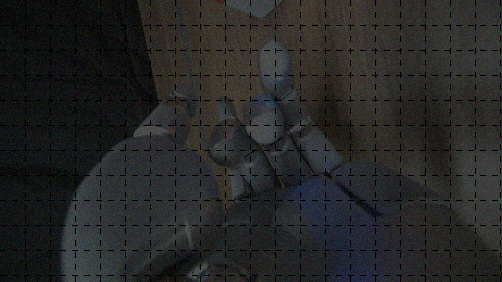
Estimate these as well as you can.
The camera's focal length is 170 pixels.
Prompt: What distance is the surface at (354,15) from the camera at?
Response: 14.4 centimetres

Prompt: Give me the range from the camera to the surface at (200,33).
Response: 31.9 centimetres

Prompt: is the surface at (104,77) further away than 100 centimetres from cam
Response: no

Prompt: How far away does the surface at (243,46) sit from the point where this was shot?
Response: 24.4 centimetres

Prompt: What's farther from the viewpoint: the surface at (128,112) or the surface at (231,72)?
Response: the surface at (128,112)

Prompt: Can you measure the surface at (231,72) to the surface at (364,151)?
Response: 20.8 centimetres

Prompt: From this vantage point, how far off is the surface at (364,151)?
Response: 15.7 centimetres

